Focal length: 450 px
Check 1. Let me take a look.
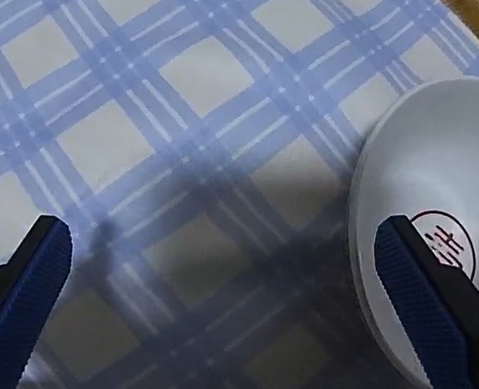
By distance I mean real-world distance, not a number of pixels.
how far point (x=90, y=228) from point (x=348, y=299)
9.9 cm
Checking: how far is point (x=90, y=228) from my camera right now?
15.6 cm
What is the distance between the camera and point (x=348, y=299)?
16.4 cm
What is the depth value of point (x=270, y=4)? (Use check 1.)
19.1 cm
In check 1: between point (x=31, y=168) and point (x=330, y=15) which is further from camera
point (x=330, y=15)
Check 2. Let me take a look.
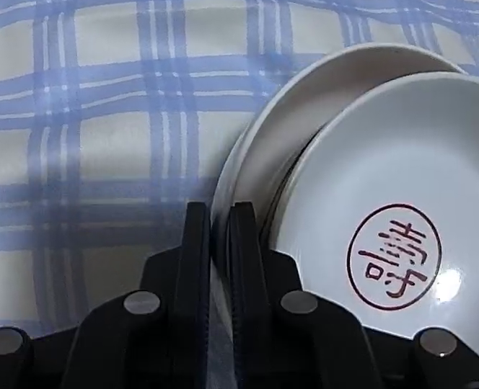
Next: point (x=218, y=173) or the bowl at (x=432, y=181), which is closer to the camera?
the bowl at (x=432, y=181)
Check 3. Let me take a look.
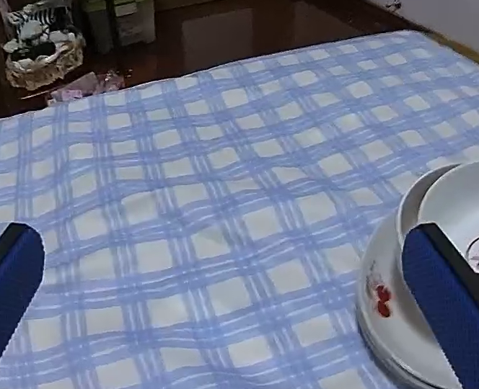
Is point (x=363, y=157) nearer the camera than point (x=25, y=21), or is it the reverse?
point (x=363, y=157)
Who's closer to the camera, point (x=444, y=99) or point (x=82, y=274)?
point (x=82, y=274)
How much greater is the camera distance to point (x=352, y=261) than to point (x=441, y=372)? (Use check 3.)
10.0 cm
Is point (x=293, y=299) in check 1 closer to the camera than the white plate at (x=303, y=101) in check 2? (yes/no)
no
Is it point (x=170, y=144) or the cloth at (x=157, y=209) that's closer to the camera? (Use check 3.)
the cloth at (x=157, y=209)
